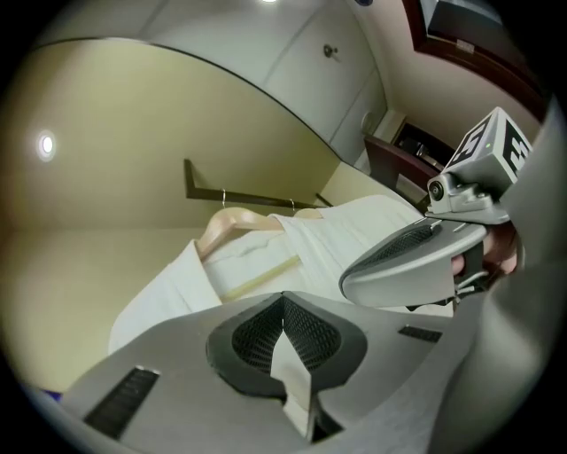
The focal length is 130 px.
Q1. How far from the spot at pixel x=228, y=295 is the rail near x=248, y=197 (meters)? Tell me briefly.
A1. The distance is about 0.255 metres.

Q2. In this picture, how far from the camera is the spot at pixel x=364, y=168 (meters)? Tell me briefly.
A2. Somewhere near 1.048 metres.

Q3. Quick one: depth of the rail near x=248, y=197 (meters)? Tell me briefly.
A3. Roughly 0.341 metres from the viewpoint.

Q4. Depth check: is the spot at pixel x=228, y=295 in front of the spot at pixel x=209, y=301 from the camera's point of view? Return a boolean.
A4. false

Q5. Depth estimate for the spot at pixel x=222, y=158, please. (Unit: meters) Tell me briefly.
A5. That's 0.409 metres.

